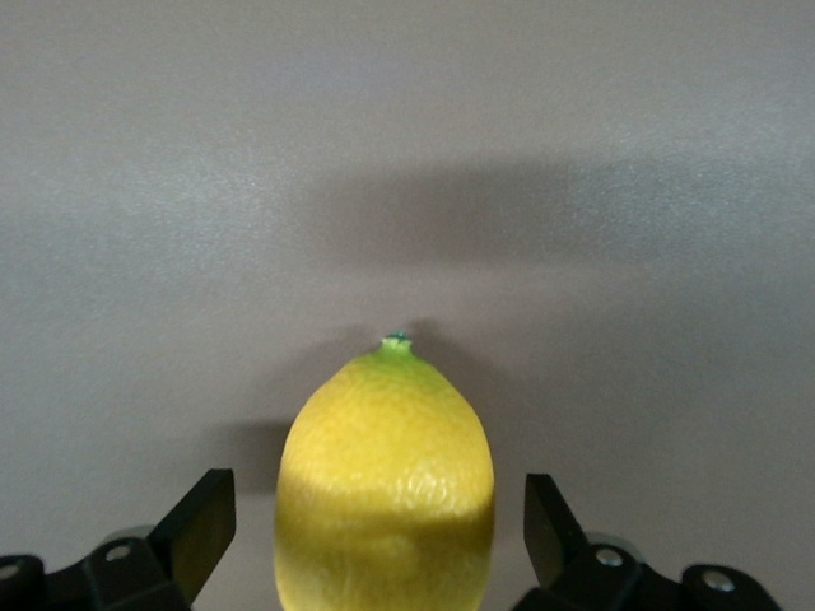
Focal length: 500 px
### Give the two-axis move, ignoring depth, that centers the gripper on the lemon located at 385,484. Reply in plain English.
About 0.4 centimeters to the right and 2.5 centimeters up.

